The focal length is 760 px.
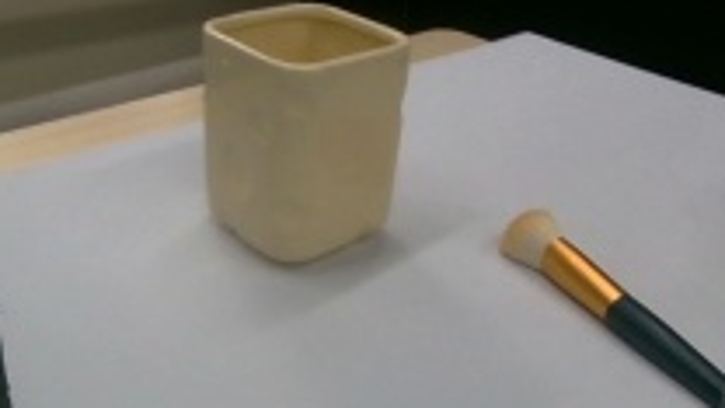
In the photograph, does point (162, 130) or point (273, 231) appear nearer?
point (273, 231)

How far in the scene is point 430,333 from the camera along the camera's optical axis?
348mm

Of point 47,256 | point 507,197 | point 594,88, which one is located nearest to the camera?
point 47,256

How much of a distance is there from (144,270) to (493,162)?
0.814 feet

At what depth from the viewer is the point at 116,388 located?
0.965ft

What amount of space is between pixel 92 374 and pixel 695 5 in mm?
949

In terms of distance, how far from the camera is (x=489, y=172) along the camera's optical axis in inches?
19.52

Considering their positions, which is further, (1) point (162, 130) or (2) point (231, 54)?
(1) point (162, 130)

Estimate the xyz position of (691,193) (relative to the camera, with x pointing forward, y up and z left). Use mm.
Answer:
(496, 6, -205)

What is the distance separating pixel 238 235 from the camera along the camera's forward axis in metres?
0.387

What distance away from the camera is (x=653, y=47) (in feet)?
3.535

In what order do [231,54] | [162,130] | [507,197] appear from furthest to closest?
[162,130] > [507,197] > [231,54]

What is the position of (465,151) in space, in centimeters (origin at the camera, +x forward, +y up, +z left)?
(52.0, 3.5, -6.8)

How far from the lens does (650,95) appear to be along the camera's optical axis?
0.645 m

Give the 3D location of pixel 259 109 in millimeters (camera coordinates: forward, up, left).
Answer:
(340, 42, 47)

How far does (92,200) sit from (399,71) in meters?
0.189

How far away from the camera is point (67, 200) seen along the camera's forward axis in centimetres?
41.5

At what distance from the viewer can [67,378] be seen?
0.971 feet

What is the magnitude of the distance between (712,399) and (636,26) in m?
0.862

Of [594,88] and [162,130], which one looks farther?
[594,88]

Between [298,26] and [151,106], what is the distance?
0.741 feet

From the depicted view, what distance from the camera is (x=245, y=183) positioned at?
0.366 metres

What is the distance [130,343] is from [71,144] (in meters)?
0.249
